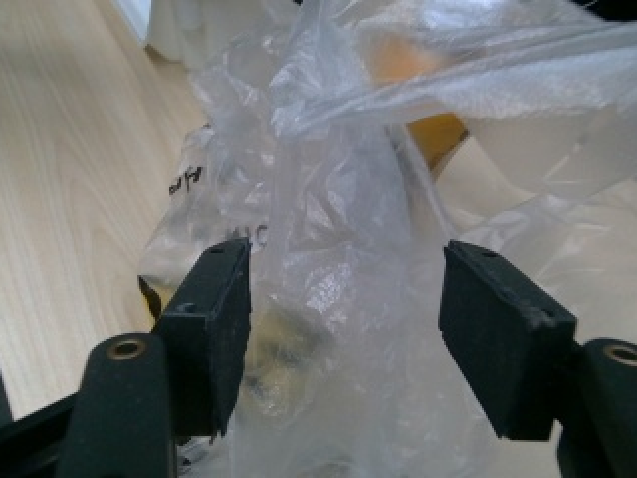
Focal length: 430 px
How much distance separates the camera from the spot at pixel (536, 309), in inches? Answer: Approximately 3.0 in.
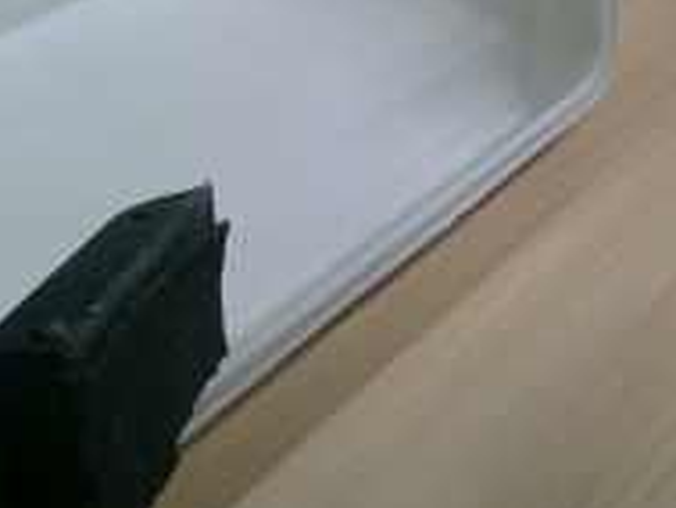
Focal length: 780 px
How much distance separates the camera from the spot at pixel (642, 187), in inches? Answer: Approximately 8.9 in.
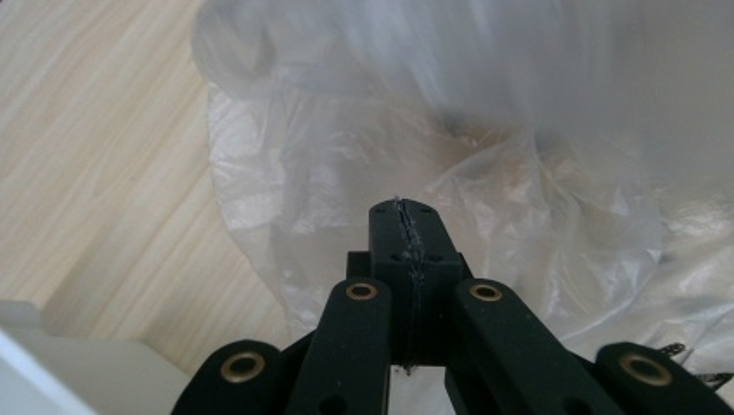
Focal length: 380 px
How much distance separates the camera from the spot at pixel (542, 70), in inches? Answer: Approximately 8.0 in.
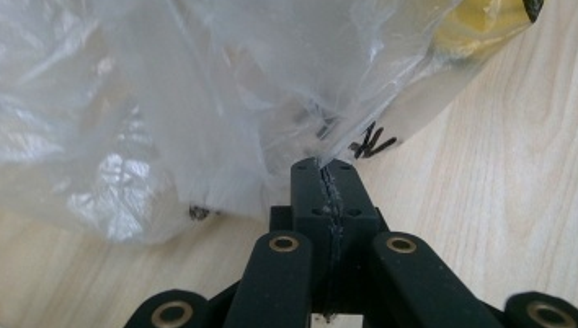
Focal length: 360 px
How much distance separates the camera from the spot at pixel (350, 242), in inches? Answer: Approximately 3.1 in.
